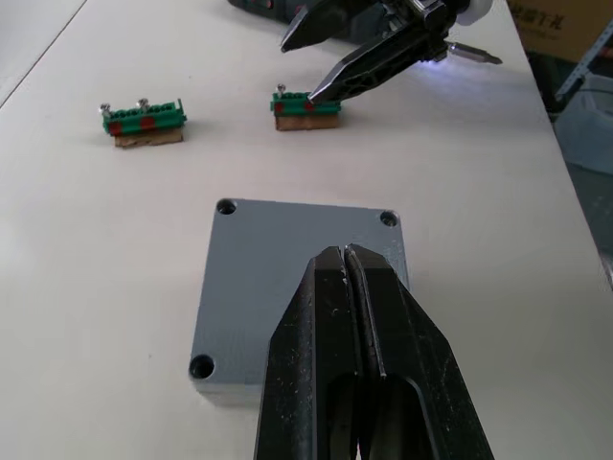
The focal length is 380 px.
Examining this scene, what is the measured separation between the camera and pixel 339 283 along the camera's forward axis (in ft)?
0.240

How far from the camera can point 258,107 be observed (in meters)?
0.267

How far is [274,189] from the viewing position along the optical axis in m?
0.231

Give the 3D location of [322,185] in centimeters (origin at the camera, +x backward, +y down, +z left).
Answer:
(-23.5, -2.7, -0.9)

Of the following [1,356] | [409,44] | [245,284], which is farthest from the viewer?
[409,44]

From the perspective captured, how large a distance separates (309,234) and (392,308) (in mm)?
81

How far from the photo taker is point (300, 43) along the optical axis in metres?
0.264

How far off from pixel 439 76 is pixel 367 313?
11.50 inches

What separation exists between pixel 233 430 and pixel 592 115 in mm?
1315

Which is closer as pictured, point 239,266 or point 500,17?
point 239,266

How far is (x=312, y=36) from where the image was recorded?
26.0 cm

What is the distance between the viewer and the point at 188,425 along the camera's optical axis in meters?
0.157

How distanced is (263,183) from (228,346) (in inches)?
5.04

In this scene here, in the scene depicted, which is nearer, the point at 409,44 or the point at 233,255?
the point at 233,255

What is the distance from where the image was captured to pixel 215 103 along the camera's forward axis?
26.6 cm

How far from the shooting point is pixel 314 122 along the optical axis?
0.845 ft

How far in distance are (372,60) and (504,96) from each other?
0.464 ft

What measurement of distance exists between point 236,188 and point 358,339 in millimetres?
178

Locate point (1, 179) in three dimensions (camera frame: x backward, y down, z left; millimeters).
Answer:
(-216, -29, 178)

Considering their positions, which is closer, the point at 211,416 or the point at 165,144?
the point at 211,416

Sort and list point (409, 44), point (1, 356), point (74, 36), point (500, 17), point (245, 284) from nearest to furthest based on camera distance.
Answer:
point (245, 284) → point (1, 356) → point (409, 44) → point (74, 36) → point (500, 17)

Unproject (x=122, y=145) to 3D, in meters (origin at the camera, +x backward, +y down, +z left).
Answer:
(-0.235, -0.053, 0.116)

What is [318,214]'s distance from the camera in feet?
0.500
